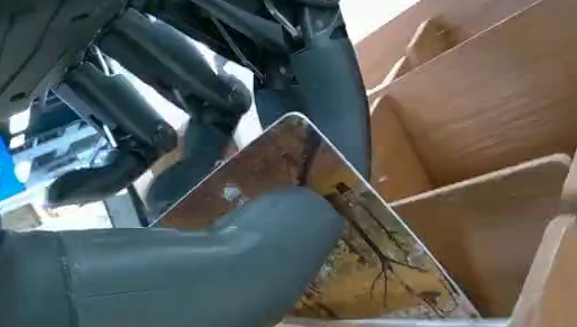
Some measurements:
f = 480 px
viewer distance to the wooden box at 521,138	0.176 meters
dist the point at 531,137 to the point at 505,119	0.011 meters
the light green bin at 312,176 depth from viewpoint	no light green bin in this image
depth of the point at 497,100	0.176 meters
